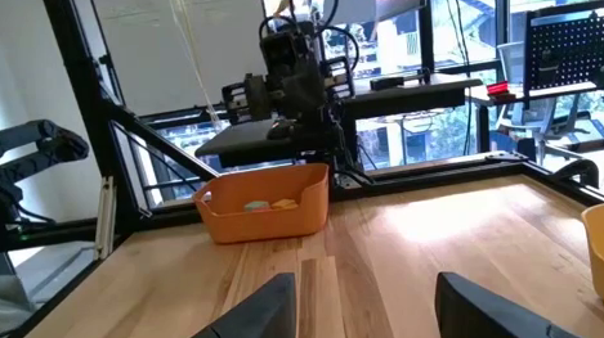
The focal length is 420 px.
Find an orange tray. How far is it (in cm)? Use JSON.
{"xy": [291, 183], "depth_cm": 71.9}
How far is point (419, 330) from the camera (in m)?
0.383
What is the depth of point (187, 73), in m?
3.048
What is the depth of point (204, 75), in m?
3.048
